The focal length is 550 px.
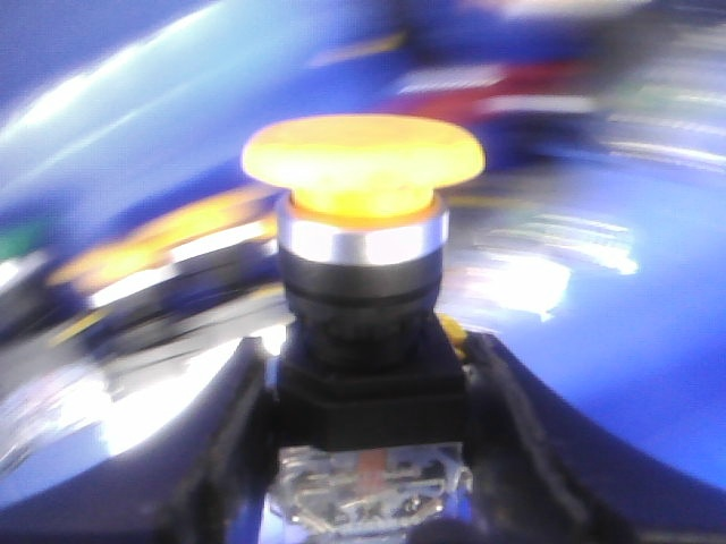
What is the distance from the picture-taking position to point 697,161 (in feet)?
0.71

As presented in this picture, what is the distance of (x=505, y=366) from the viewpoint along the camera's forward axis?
0.323ft

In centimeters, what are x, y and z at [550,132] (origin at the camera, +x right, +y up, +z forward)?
(7.0, 4.3, 20.8)

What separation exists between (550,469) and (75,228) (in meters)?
0.21

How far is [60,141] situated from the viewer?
0.726ft

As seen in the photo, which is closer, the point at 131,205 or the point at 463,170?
the point at 463,170

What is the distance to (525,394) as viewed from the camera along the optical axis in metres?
0.09

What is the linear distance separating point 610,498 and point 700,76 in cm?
17.3

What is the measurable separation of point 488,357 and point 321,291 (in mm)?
33

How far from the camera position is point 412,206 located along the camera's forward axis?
0.09 metres

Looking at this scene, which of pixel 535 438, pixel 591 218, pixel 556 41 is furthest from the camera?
pixel 591 218

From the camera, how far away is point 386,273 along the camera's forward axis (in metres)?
0.09

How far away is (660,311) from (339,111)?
15.5cm

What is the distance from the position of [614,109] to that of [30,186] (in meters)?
0.23

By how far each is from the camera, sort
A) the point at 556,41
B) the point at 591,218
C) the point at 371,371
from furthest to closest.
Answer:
1. the point at 591,218
2. the point at 556,41
3. the point at 371,371

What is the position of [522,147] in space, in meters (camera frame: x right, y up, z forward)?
(0.060, 0.037, 0.210)

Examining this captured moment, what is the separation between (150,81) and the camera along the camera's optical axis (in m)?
0.22

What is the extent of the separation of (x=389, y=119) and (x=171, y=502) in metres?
0.07

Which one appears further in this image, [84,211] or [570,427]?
[84,211]

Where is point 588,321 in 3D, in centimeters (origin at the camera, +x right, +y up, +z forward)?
(9.4, -3.1, 23.3)

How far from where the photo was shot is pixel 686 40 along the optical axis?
0.18m

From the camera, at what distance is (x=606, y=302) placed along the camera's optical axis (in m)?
0.23

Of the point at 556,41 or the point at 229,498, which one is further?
the point at 556,41
